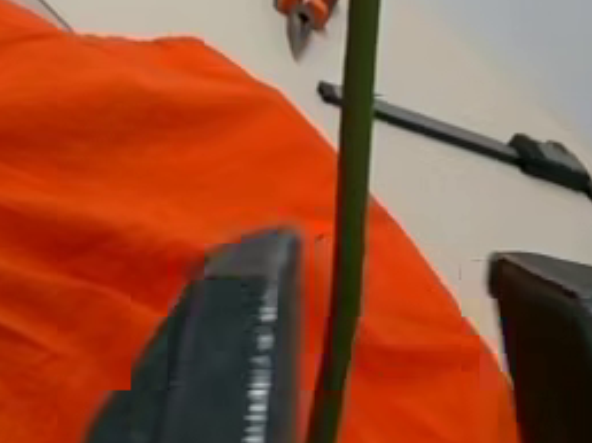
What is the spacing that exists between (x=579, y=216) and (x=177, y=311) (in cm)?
54.0

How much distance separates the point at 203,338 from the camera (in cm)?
7.3

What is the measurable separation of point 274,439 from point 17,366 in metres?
0.209

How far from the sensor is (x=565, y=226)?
55.8 cm

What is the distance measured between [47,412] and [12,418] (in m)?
0.010

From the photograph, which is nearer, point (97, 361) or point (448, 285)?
point (97, 361)

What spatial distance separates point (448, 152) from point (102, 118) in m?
0.267

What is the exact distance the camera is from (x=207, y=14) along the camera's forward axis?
21.63 inches

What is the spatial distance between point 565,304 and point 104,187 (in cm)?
27.3

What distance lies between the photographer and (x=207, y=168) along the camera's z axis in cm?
37.2

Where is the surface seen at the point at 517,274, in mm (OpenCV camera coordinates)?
(23, 5, 95)

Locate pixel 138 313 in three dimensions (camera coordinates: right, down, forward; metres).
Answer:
(-0.048, 0.028, 0.288)

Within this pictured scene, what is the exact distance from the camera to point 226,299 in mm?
77

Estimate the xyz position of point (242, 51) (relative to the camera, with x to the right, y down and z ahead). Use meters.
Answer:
(-0.030, -0.098, 0.531)

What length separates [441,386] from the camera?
32.6cm

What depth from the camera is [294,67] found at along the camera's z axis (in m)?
0.547

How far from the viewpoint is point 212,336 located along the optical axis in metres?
0.073

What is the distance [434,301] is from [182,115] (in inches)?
5.02

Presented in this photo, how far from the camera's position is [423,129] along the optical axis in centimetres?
56.4
